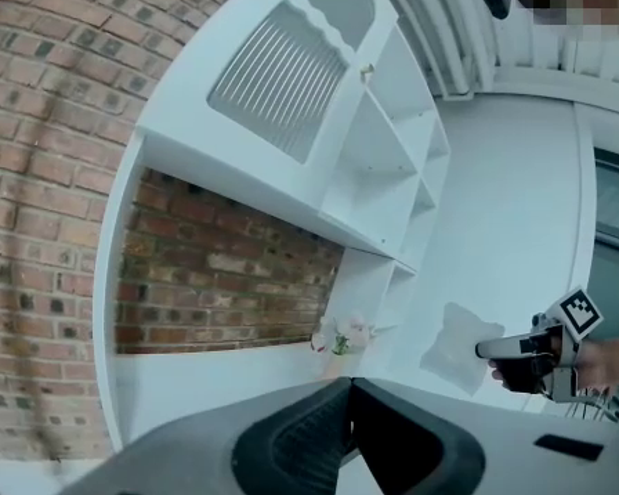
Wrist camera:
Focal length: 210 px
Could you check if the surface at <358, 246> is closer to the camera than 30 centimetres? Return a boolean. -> false
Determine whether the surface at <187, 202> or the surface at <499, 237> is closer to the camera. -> the surface at <187, 202>
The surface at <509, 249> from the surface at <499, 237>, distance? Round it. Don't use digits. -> nine centimetres
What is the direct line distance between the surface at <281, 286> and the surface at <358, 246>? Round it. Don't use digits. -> thirty-two centimetres
